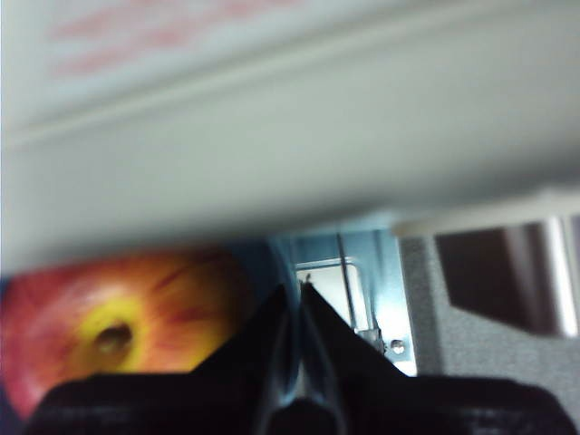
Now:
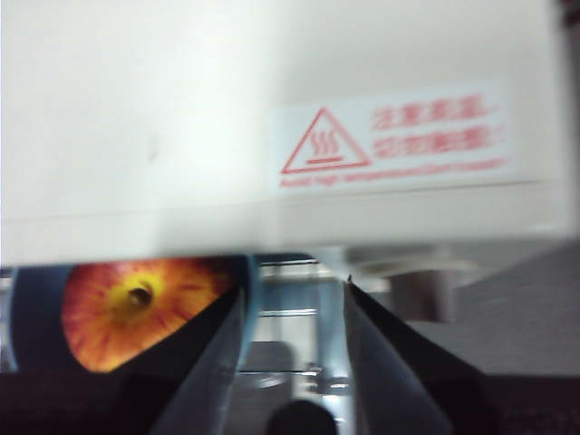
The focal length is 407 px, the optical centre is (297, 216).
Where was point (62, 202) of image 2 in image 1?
out of view
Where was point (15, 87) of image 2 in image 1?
out of view
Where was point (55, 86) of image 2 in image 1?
out of view
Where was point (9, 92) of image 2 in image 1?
out of view
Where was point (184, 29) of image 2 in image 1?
out of view
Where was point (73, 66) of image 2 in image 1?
out of view
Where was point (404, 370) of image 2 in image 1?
on the gripper
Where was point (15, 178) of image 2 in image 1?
out of view
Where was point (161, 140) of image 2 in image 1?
out of view
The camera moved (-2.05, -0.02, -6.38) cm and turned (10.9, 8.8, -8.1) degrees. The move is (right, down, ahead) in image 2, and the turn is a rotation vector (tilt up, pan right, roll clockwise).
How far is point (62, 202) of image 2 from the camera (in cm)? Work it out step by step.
Same point in image 1: out of view, so can't triangulate
Depth: about 11.0 cm
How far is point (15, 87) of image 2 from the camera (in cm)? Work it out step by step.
Same point in image 1: out of view, so can't triangulate
Depth: about 12.2 cm
